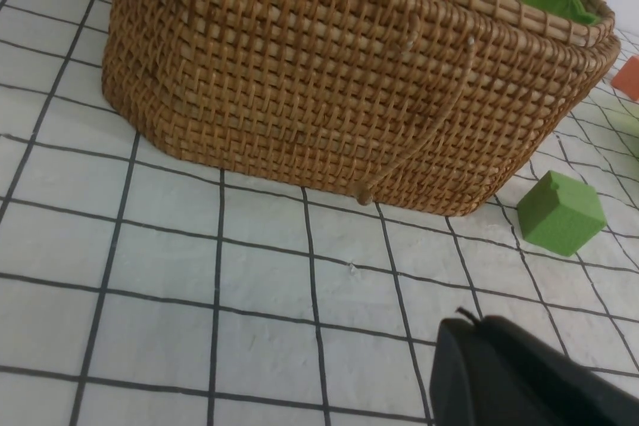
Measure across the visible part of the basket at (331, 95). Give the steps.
Physical size ≈ 24.2 cm
Edges: (113, 108), (573, 108)
Size in the image = 573 − 113 = 460 px
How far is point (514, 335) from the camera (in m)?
0.103
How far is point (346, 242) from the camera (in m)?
0.295
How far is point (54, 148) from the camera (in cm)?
27.1
